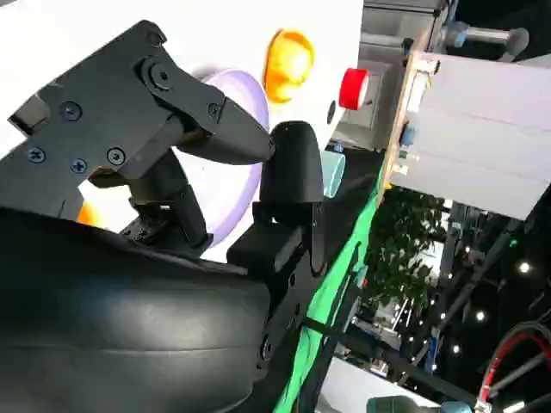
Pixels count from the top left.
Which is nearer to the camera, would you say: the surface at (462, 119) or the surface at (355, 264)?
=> The surface at (355, 264) is closer to the camera.
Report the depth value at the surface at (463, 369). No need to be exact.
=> 5.2 m.
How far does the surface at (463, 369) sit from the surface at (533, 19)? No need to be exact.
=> Roughly 4.9 m.
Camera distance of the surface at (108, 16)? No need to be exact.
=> About 0.2 m from the camera.
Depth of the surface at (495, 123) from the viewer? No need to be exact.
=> Its depth is about 2.0 m.
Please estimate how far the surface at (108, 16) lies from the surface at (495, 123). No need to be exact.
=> approx 2.3 m
